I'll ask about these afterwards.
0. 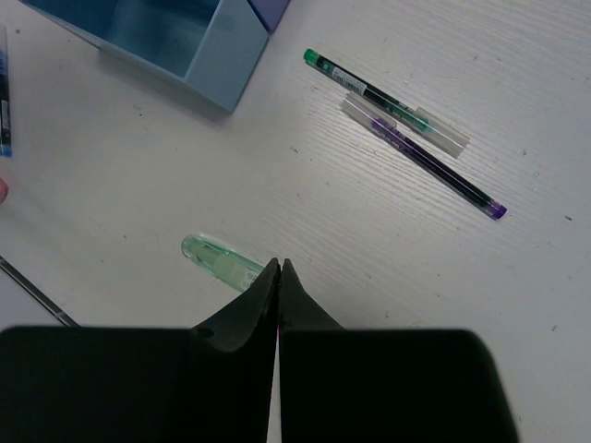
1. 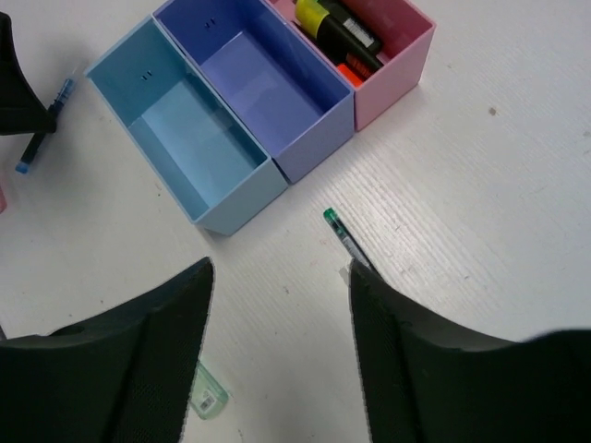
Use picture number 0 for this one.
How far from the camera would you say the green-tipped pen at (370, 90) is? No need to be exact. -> Its depth is about 0.27 m.
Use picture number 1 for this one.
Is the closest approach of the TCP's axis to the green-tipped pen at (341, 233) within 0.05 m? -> no
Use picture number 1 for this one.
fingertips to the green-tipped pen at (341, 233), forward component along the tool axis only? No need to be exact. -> About 0.10 m along the axis.
